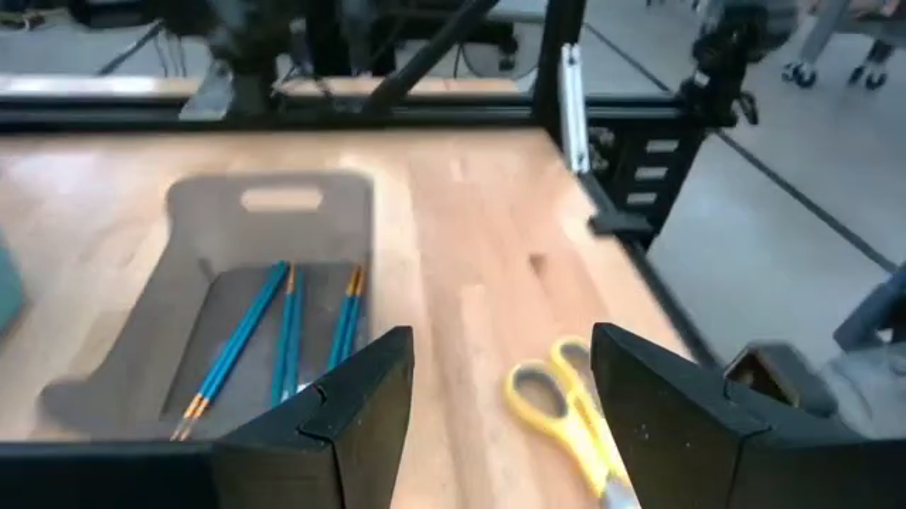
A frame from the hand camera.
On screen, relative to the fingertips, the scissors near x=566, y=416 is lower.
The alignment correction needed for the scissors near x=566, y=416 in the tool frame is 6 cm to the right and 13 cm down.
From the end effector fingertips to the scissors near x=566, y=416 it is 19 cm.
